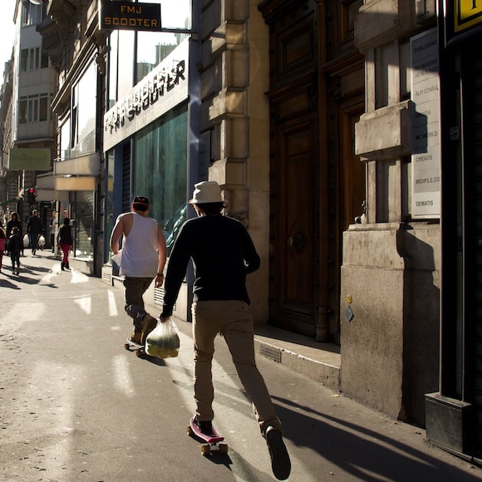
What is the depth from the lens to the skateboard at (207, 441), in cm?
407.4
